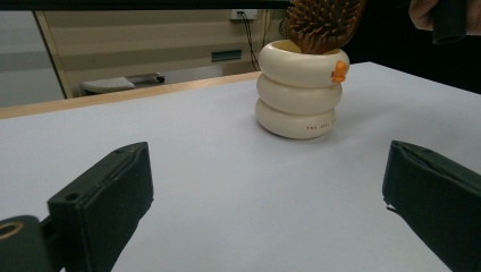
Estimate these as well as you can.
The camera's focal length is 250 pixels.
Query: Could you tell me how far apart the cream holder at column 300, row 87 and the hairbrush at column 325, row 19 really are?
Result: around 81 millimetres
